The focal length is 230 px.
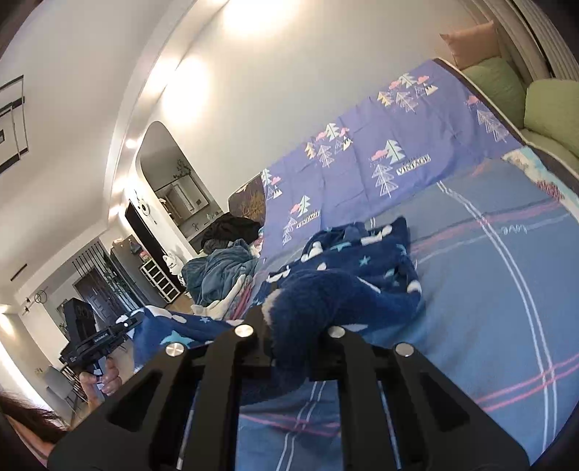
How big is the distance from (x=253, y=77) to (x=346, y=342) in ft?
5.945

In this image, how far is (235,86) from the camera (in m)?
1.475

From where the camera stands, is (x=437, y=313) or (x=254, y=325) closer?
(x=254, y=325)

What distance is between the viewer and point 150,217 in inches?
125.73

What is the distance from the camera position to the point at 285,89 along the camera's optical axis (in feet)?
4.421

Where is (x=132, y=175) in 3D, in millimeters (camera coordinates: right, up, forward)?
(-2487, 934, 2853)

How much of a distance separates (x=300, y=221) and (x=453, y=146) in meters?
0.856

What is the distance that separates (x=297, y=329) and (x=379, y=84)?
4.874 feet

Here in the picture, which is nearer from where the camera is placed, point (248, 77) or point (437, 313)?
point (437, 313)

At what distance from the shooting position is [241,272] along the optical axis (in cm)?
116.9

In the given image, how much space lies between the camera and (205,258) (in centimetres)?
152.2

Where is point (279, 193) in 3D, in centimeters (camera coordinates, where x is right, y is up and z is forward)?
(-6.9, 28.6, 151.3)

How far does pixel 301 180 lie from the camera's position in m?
1.380

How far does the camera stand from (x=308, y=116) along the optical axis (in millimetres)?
1389

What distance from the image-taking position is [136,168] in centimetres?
272.9

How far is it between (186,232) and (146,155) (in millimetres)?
1465

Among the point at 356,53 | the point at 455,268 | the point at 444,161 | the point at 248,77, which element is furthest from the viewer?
the point at 248,77

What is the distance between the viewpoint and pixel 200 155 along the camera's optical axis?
6.558 feet

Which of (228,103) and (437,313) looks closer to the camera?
(437,313)

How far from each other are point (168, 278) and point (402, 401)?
469.4cm

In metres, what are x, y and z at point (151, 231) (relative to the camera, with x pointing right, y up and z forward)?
(-2.391, 0.056, 3.394)

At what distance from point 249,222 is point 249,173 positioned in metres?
0.513

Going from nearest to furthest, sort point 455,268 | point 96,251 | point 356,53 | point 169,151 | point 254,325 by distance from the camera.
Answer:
point 254,325 < point 455,268 < point 356,53 < point 169,151 < point 96,251
